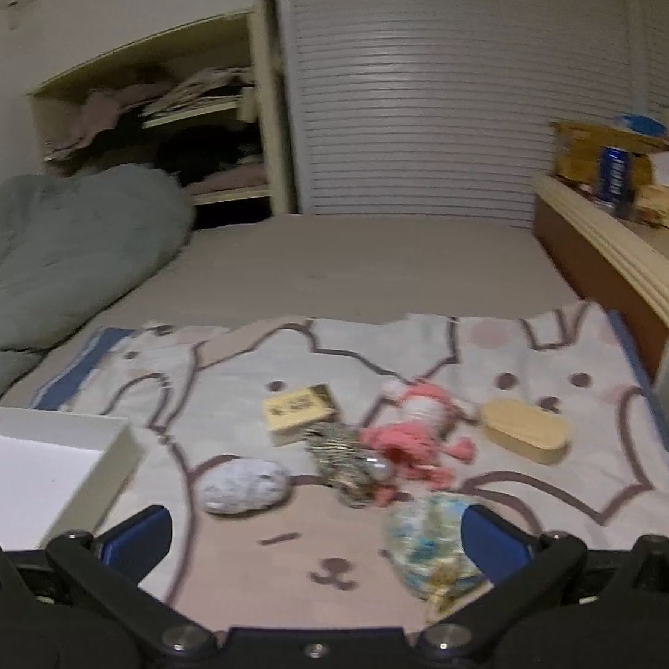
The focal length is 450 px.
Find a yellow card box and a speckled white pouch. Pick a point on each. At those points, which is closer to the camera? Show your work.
Yellow card box: at (302, 410), depth ≈ 44.5 cm
Speckled white pouch: at (245, 484), depth ≈ 36.7 cm
Comparison: 36.7 < 44.5
Answer: speckled white pouch
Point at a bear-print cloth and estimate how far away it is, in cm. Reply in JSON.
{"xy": [371, 353], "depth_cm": 55.5}
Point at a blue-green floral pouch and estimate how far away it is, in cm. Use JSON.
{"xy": [421, 541], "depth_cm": 30.3}
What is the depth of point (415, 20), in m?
0.77
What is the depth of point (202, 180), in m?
1.19
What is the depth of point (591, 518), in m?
0.31
